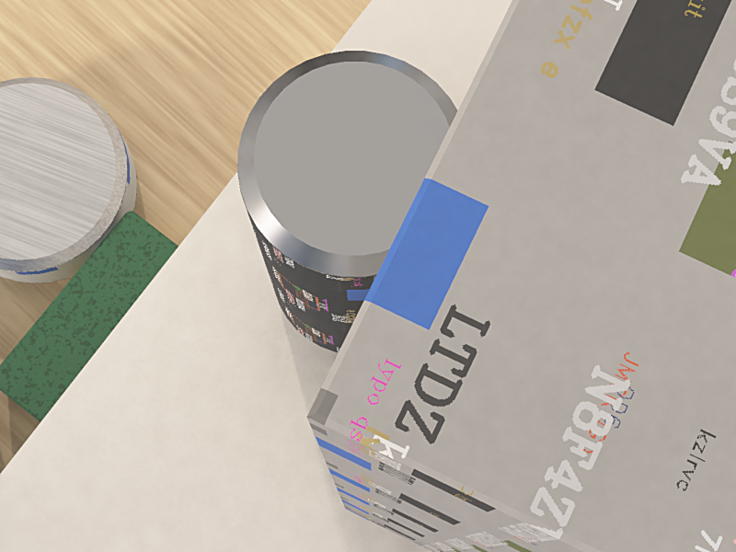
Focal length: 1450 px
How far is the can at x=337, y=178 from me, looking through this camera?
323mm.

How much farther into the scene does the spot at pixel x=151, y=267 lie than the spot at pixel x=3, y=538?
169mm.

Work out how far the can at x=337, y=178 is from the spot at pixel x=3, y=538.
186mm.

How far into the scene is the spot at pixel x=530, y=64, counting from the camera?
162mm.

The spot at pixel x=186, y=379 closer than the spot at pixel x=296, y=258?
No.

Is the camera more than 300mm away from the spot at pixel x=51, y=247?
Yes.

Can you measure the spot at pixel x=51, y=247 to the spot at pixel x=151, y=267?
42mm.

